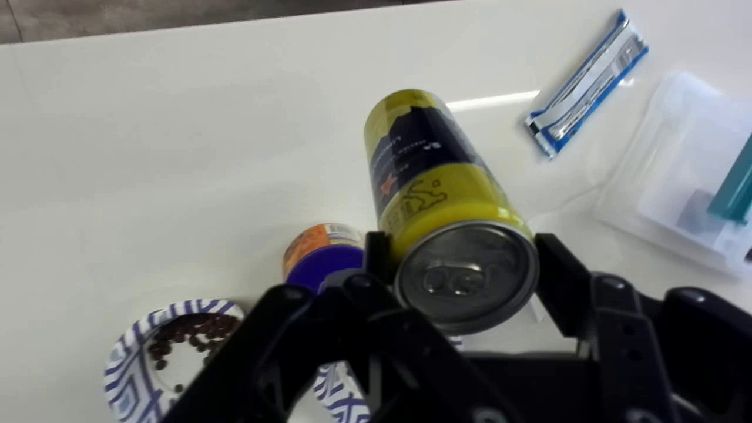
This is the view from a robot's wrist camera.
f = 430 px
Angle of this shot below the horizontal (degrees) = 68
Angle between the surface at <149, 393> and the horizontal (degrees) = 68
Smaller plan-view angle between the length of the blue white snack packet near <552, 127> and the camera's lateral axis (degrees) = 49
